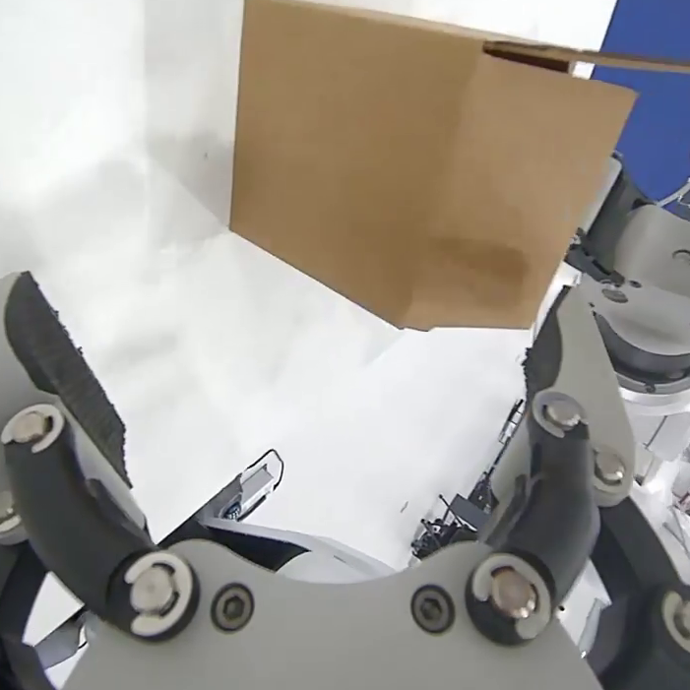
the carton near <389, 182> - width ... 7.6 centimetres
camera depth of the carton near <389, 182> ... 12.6 centimetres
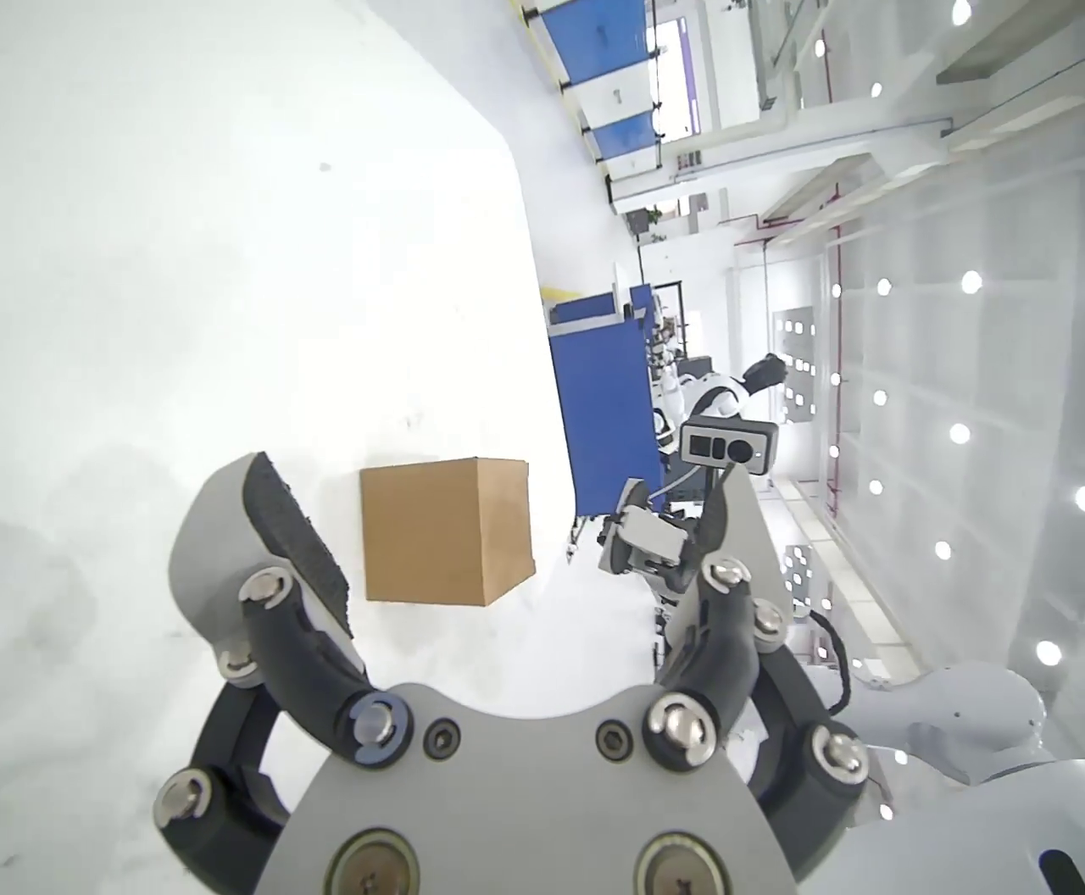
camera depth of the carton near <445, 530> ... 22.6 centimetres
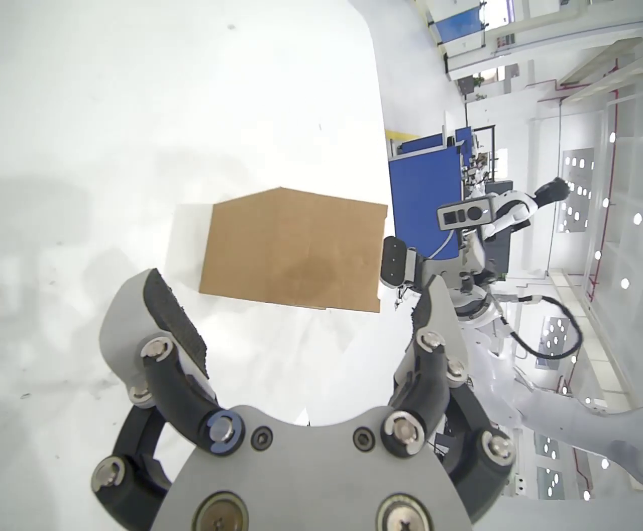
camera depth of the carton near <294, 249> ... 16.4 centimetres
